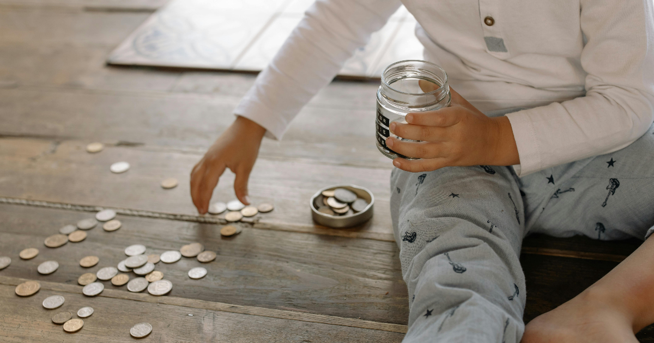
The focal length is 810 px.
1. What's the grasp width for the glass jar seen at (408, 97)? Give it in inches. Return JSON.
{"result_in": 2.2}
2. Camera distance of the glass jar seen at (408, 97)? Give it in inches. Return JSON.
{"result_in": 28.5}
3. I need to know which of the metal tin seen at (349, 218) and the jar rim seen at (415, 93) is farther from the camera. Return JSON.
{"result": "metal tin"}
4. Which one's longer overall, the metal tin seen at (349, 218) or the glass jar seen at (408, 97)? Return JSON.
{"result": "glass jar"}
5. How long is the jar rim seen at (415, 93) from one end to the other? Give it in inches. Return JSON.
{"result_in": 2.3}
